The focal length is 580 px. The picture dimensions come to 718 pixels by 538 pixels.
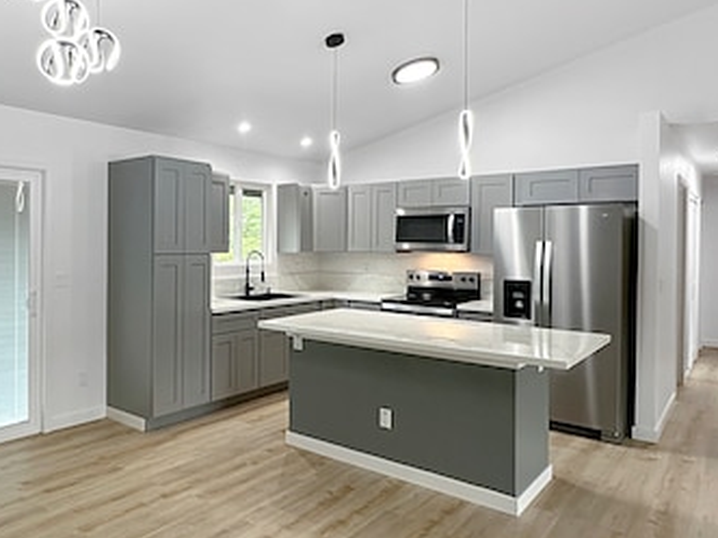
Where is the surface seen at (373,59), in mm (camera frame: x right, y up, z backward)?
(70, 1731, -4794)

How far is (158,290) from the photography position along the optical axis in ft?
14.5

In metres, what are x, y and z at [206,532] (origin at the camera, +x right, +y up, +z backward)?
(-0.81, -1.37, -2.95)

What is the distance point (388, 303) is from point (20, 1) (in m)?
4.20

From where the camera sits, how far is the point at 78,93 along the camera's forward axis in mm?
3920

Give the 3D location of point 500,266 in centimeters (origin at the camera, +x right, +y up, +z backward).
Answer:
(113, 3, -527)

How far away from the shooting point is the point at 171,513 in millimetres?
3120

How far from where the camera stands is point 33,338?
163 inches

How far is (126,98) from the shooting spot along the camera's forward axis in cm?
418

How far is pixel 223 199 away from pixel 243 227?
46.0 inches

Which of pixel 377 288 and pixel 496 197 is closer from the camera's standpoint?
pixel 496 197

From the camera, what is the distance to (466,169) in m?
3.51

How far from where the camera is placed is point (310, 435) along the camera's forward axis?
4230 mm

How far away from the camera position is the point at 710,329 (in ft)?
31.4

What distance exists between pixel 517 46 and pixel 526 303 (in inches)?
85.6

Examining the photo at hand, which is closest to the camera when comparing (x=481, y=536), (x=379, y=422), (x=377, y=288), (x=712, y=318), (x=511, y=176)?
(x=481, y=536)

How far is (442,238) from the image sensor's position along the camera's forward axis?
19.6ft

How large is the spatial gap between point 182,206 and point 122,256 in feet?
2.16

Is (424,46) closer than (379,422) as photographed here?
No

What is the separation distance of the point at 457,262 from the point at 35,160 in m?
4.25

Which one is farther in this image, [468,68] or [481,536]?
[468,68]

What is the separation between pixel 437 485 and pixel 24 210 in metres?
3.51

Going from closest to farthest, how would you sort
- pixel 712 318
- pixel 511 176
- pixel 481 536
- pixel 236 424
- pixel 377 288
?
pixel 481 536 → pixel 236 424 → pixel 511 176 → pixel 377 288 → pixel 712 318
